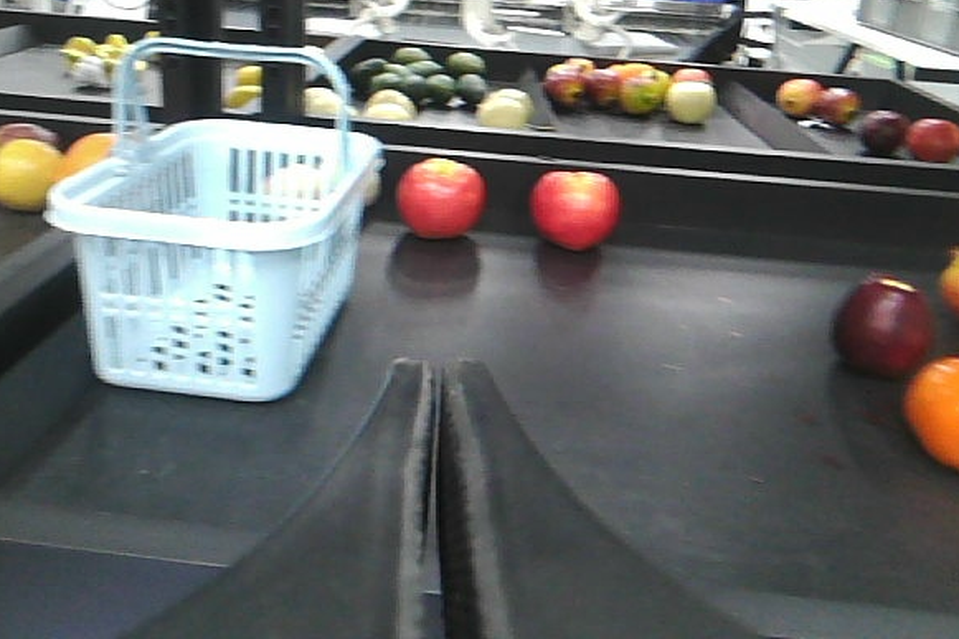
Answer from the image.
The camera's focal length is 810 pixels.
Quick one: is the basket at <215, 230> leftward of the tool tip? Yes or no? yes
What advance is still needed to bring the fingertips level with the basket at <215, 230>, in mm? roughly 392 millimeters
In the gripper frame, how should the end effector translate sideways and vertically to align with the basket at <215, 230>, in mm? left by 138 millimeters / down by 126 millimeters
